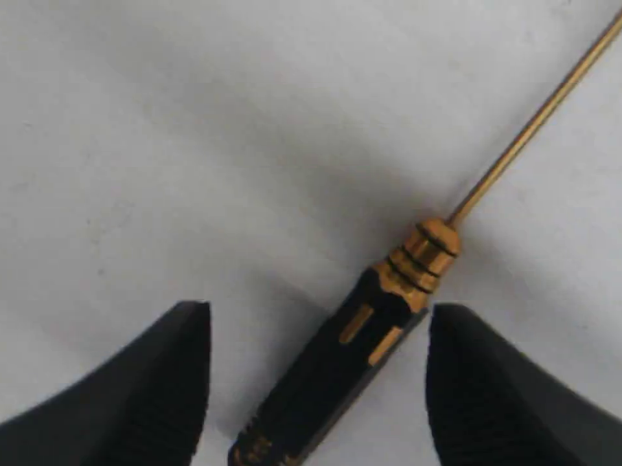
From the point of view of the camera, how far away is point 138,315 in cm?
16.5

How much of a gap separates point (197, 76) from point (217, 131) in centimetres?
1.5

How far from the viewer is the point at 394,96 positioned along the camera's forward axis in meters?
0.14

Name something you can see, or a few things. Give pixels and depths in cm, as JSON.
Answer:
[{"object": "handle", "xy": [347, 358], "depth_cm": 14.4}]

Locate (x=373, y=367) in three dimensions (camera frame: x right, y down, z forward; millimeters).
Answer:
(15, 33, 144)

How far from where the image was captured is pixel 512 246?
0.483 feet

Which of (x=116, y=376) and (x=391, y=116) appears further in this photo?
(x=391, y=116)

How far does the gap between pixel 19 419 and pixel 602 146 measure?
13.2cm

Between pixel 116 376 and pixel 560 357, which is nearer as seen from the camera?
pixel 116 376

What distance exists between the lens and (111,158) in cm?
15.5

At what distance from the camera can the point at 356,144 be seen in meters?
0.15

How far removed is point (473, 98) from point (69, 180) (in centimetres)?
10.8

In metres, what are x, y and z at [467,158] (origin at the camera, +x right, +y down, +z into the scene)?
(0.039, -0.018, 0.143)

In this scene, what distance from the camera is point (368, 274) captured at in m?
0.14

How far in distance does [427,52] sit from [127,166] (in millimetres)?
83

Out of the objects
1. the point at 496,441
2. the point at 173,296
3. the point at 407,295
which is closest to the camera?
the point at 496,441

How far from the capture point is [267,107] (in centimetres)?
14.6

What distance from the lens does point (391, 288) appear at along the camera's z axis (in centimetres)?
14.0
